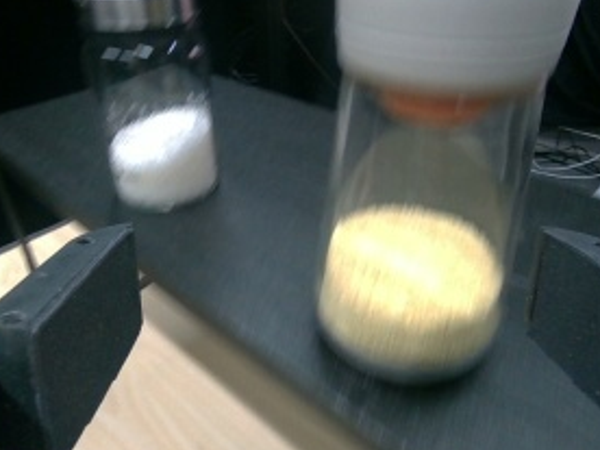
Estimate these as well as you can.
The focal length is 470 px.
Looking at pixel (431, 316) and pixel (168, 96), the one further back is pixel (168, 96).
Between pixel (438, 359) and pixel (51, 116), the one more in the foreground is pixel (438, 359).
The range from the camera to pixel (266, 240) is 21 cm.
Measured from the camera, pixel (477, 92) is 11 cm away.
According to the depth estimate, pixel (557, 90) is 200 cm from the camera.
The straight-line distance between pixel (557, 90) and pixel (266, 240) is 218 cm.
